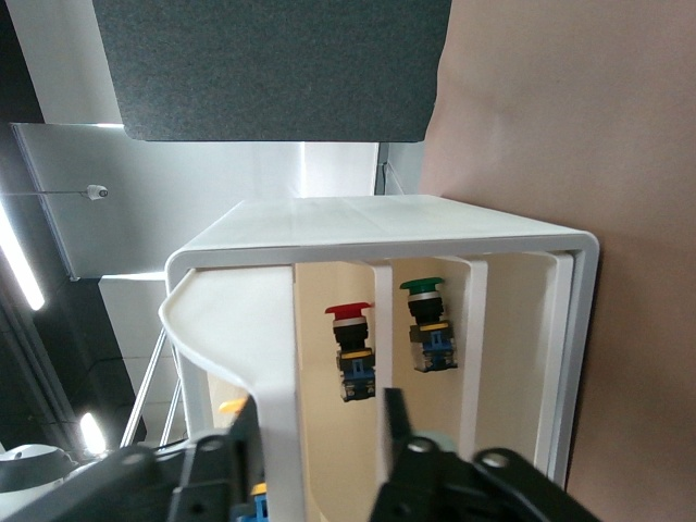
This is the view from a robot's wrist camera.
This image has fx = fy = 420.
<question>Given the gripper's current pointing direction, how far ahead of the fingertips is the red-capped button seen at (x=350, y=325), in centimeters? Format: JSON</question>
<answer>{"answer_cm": 17.9}</answer>
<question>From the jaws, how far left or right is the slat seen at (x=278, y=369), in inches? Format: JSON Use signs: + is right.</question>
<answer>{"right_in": -0.6}</answer>
